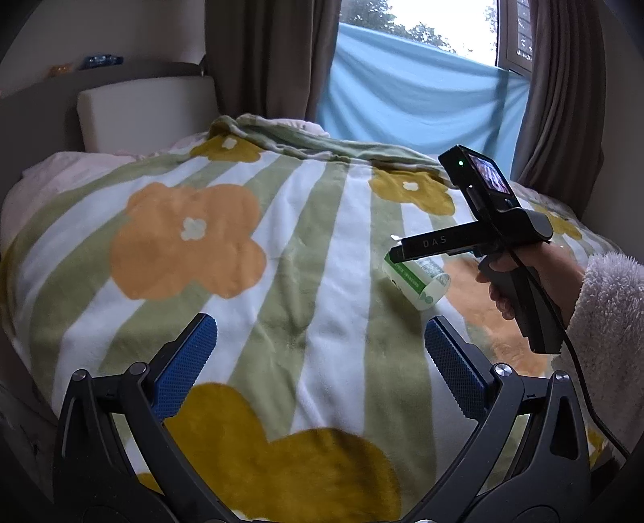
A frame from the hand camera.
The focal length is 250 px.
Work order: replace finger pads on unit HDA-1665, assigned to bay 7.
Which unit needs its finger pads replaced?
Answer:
Unit HDA-1665
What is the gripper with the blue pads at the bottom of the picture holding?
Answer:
It isn't holding anything; its jaws are open and empty.
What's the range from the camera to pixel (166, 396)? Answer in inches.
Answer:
roughly 2.4 inches
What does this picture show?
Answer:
It shows a bedroom with a striped, flowered blanket on a bed, where a person in a fluffy sleeve works a black handheld device near a green and white container, seen from above a black gripper.
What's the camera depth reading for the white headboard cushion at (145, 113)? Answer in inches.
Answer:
roughly 21.2 inches
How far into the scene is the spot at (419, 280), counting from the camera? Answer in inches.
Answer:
roughly 11.4 inches
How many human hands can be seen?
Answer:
One human hand can be seen.
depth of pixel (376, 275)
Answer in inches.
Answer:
roughly 14.3 inches
